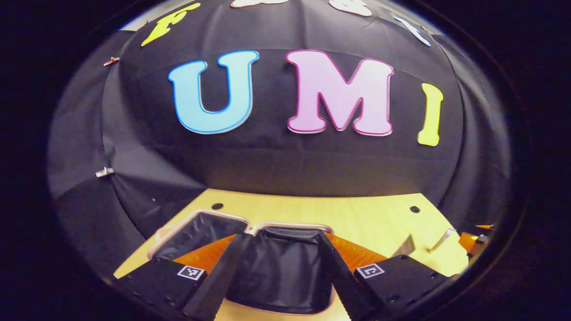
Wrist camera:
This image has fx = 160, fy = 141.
Which of these is closer to the viewer: pixel <166, 218> or the suitcase near <280, 274>? Answer: the suitcase near <280, 274>
Which of these is closer to the viewer: pixel <240, 217> or pixel <355, 173>? Answer: pixel <240, 217>
Which of these is closer to the viewer: pixel <162, 101> or pixel <209, 203>? Answer: pixel <162, 101>
Between the suitcase near <280, 274> and pixel <326, 184>, what's the distance? Answer: 39.0 centimetres
So is pixel <331, 210> further from the camera than 110 centimetres, would you say? (Y/N) Answer: N
